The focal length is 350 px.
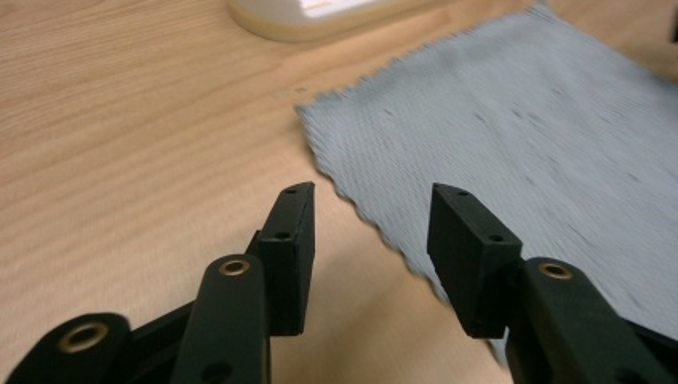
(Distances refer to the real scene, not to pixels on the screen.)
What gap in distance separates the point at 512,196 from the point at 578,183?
0.129 ft

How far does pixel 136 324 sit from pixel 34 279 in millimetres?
34

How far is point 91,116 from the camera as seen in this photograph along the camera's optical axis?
5.38 inches

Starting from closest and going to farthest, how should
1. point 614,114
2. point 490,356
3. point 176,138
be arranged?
point 490,356
point 176,138
point 614,114

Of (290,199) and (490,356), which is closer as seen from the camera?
(290,199)

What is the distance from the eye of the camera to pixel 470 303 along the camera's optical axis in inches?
2.94

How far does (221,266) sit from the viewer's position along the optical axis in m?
0.07

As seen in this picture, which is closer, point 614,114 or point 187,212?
point 187,212

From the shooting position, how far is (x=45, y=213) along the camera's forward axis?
111 mm

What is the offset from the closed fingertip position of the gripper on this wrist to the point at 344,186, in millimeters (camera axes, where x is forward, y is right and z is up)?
(24, -8, 9)

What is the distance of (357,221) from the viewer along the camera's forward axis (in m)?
0.13

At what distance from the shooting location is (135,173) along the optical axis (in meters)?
0.12

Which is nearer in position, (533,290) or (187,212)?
(533,290)

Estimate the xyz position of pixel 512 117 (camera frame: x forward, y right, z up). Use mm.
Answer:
(181, 92, 39)

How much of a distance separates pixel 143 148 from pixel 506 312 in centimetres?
13.2

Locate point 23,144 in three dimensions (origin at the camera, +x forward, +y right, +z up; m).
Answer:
(0.124, -0.114, 0.017)

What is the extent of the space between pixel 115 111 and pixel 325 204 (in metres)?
0.09

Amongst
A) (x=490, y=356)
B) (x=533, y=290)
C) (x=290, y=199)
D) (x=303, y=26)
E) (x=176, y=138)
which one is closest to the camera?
(x=533, y=290)

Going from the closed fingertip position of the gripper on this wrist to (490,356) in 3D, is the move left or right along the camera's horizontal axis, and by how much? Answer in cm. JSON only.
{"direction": "right", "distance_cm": 3.8}

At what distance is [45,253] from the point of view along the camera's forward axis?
0.10 m

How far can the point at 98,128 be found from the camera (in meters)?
0.13

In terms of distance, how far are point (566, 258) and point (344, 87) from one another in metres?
0.12

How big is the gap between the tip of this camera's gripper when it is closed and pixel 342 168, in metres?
0.03

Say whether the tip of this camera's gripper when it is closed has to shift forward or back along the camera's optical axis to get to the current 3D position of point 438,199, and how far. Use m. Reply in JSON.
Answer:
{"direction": "back", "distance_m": 0.020}

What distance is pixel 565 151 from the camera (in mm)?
173

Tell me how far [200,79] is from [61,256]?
0.09m

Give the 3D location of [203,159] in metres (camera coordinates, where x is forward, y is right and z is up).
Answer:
(0.134, -0.052, 0.013)
